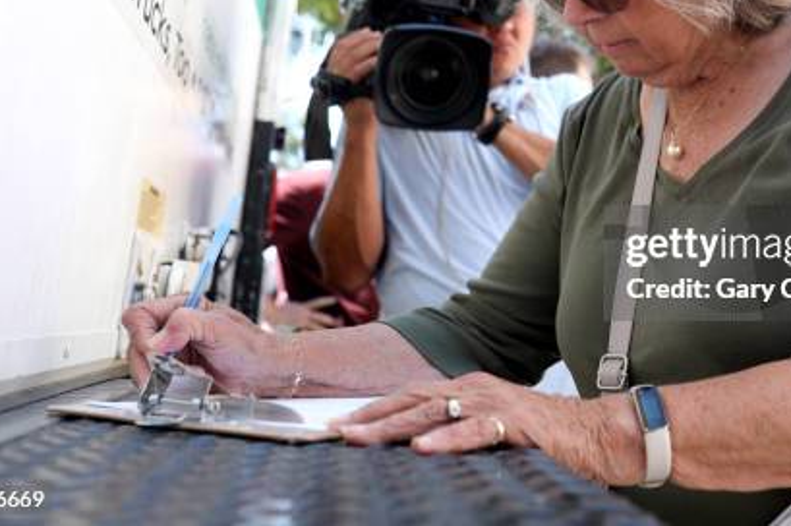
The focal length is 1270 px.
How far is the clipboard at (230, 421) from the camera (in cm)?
117.5
